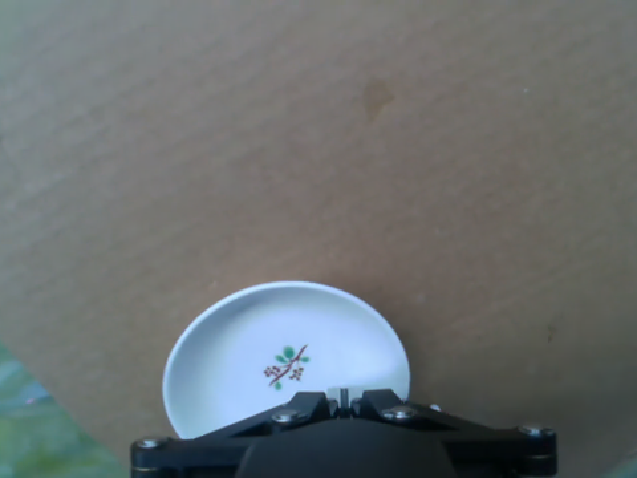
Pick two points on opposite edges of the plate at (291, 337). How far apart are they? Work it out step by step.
Real size ≈ 9.3 cm
Opposite edges: (165, 372), (393, 330)
Size in the image = √((393 - 165)² + (372 - 330)²) = 232 px
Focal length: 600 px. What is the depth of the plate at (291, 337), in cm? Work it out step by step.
Depth = focal length · real size / size in the image = 600 · 9.3 / 232 = 24.1 cm
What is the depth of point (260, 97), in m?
0.22
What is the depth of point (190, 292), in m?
0.25
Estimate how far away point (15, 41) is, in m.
0.20
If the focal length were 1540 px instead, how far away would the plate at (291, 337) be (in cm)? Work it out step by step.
Depth = focal length · real size / size in the image = 1540 · 9.3 / 232 = 61.7 cm
